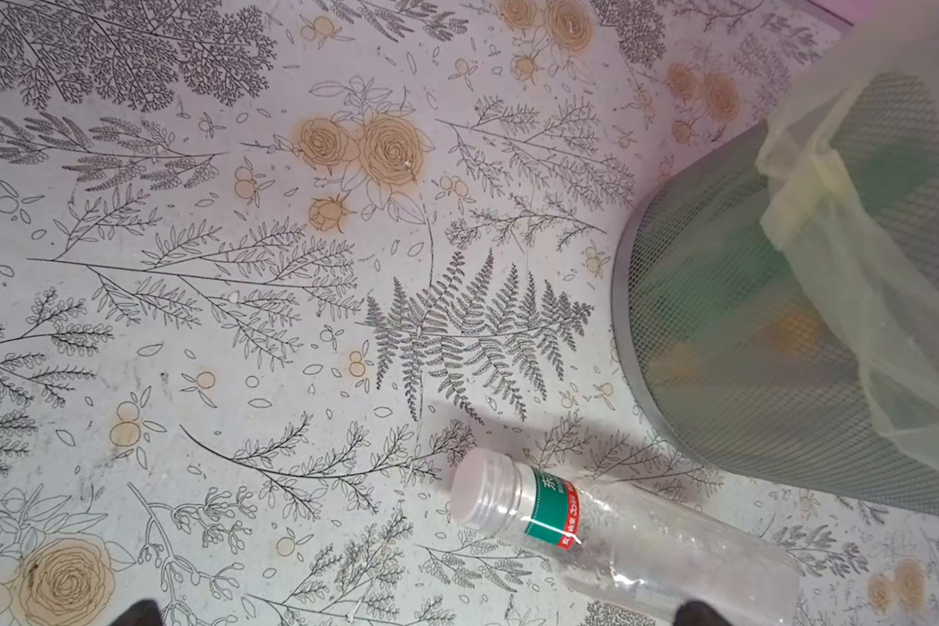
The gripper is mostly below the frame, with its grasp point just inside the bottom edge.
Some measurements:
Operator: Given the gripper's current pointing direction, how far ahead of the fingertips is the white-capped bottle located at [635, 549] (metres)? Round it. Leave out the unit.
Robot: 0.13
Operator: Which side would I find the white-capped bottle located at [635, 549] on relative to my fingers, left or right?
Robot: right
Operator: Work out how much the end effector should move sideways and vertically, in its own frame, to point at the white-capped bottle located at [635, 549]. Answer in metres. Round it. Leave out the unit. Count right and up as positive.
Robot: [0.11, -0.13]
